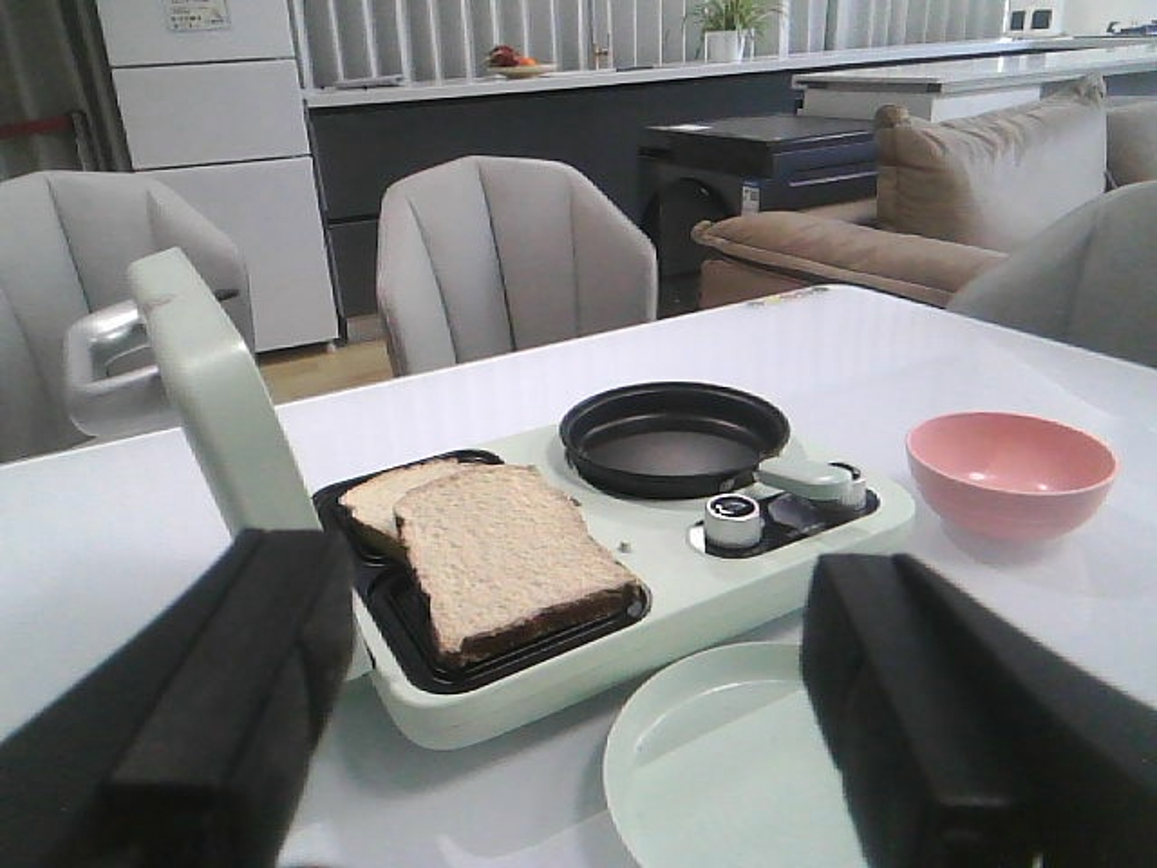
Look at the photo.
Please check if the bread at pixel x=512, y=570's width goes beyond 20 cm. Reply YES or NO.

NO

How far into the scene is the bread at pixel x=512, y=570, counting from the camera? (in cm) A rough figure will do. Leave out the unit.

47

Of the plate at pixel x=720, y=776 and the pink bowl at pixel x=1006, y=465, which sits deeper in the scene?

pink bowl

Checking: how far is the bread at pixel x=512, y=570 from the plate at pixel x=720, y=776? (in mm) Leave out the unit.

144

